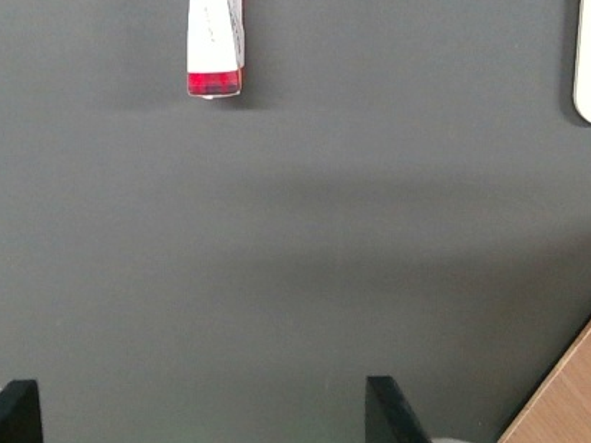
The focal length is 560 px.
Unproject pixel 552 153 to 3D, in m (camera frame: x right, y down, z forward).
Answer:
(0.255, -0.069, 0.580)

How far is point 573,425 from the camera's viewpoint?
0.60 m

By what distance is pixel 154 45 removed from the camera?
1.674ft

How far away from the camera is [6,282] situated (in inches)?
22.56

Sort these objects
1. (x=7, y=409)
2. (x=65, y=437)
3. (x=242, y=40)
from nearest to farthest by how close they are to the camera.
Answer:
(x=7, y=409), (x=242, y=40), (x=65, y=437)

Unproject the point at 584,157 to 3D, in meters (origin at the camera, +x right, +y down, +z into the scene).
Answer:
(0.287, -0.065, 0.585)

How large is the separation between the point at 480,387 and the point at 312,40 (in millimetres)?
432

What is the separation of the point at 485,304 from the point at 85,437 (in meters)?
0.48

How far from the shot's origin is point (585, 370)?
2.015ft

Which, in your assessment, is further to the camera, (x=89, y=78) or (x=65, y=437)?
(x=65, y=437)

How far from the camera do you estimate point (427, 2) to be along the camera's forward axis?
52.1 centimetres

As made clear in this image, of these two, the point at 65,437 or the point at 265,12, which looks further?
the point at 65,437

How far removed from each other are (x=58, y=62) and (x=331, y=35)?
260mm

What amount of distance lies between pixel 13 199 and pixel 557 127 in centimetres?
54.9

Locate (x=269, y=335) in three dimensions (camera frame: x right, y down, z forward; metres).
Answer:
(-0.030, 0.126, 0.620)

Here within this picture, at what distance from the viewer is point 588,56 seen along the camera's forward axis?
1.799 feet

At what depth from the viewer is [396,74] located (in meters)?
0.54

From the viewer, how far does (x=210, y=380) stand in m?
0.63

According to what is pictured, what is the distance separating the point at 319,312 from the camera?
61.6 cm

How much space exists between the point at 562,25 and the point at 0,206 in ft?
1.89

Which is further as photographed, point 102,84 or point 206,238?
point 206,238

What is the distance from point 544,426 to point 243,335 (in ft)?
1.10

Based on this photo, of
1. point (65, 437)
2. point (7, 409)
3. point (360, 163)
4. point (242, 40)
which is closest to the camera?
point (7, 409)
